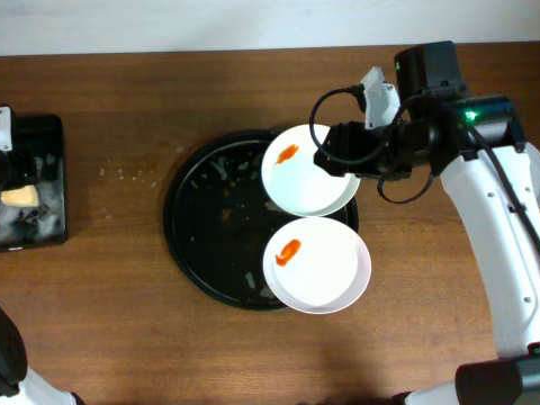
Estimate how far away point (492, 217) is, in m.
0.446
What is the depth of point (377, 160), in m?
0.623
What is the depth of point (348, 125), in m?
0.632
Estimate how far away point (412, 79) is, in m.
0.558
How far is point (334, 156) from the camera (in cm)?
65.0
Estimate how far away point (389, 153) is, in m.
0.601
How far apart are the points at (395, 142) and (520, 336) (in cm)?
25.4
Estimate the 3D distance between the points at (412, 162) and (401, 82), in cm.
9.1
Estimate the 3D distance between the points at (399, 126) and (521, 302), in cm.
24.6
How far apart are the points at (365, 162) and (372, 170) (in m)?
0.015
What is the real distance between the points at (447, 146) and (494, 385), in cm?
21.3
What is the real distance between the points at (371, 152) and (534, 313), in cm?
26.9
